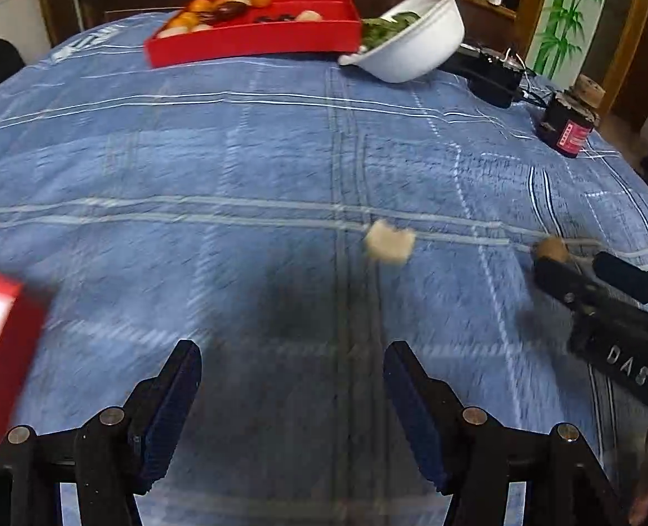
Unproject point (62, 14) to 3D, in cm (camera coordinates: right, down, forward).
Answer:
(-91.7, -92.3, 71.1)

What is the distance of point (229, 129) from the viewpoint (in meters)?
0.225

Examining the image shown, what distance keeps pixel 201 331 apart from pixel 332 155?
142 millimetres

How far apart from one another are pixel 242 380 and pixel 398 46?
0.266 metres

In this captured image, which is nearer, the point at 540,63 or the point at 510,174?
the point at 510,174

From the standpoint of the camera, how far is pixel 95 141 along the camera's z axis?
20.1 centimetres

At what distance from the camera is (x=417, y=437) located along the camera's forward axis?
8.1 cm

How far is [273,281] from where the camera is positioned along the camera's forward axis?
16.2 centimetres

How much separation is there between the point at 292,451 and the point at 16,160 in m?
0.305

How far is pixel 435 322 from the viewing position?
0.525 feet

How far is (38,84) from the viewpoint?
0.275 metres

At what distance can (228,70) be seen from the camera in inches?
11.54

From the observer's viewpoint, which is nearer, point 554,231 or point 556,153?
point 554,231

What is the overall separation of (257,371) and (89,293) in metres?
0.095

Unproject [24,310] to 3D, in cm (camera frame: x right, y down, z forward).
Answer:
(-13.8, 2.3, 11.3)

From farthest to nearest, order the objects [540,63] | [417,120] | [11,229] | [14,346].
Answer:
1. [540,63]
2. [417,120]
3. [11,229]
4. [14,346]

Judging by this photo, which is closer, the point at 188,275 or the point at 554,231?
the point at 188,275

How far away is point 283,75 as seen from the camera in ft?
0.965

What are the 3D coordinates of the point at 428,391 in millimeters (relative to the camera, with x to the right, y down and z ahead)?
(29, 35, 87)

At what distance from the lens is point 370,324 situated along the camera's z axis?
156mm

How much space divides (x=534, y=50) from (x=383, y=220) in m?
0.806

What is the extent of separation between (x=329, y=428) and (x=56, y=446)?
0.100m

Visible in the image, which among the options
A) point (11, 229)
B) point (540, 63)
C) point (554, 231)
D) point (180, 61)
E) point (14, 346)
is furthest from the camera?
point (540, 63)
